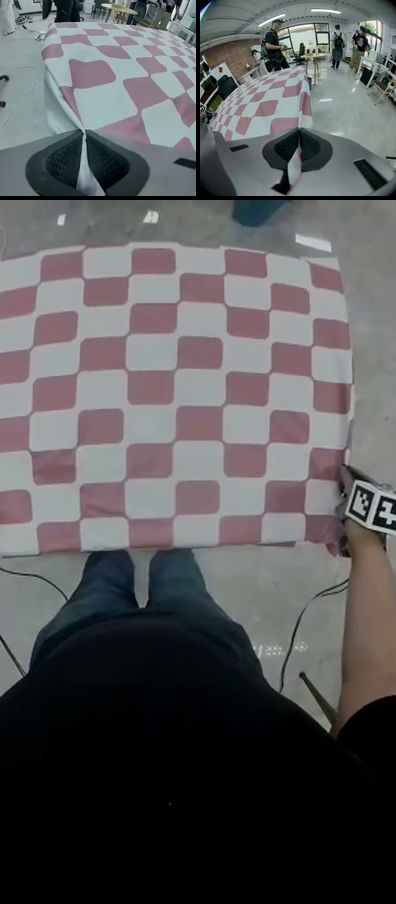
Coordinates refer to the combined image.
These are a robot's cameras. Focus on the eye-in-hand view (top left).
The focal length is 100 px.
The spot at pixel (x=15, y=87) and the tablecloth seen at (x=137, y=78): which is further from the camera? The spot at pixel (x=15, y=87)
Of the spot at pixel (x=163, y=29) and the spot at pixel (x=175, y=68), is the latter farther from the camera? Reply YES or NO. NO
Which one is less deep in the scene, the spot at pixel (x=21, y=129) or the spot at pixel (x=57, y=36)? The spot at pixel (x=57, y=36)
Out of the spot at pixel (x=15, y=104) and the spot at pixel (x=83, y=14), which is closer in? The spot at pixel (x=15, y=104)
Using depth, how far is the tablecloth seen at (x=137, y=78) from the spot at pixel (x=163, y=29)? Roughly is fine. ~146 inches
